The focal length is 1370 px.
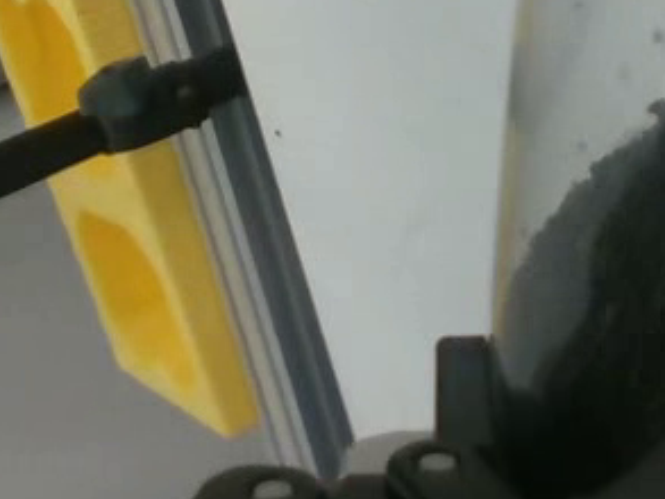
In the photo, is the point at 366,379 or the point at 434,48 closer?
the point at 434,48

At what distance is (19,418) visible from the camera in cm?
142.8

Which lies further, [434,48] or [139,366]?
[139,366]

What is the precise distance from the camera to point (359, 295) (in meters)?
0.579

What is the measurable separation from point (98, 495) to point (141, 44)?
59.5 centimetres

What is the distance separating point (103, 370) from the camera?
4.805ft

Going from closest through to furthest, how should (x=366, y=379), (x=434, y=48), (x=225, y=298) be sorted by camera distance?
(x=434, y=48) → (x=366, y=379) → (x=225, y=298)

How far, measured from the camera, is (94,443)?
4.399ft

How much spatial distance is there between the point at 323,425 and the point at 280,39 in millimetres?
347

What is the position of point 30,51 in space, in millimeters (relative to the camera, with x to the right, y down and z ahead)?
(-186, -124, 869)

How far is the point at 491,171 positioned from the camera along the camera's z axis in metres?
0.452

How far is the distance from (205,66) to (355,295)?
0.132 meters

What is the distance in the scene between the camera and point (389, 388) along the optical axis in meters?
0.596

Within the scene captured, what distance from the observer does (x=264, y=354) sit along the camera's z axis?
0.815 meters

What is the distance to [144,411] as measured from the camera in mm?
1361

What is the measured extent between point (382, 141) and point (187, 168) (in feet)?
1.003

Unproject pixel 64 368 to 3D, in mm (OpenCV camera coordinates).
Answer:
(-280, 124, 1498)

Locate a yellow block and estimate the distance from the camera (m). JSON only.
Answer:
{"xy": [107, 175], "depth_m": 0.830}
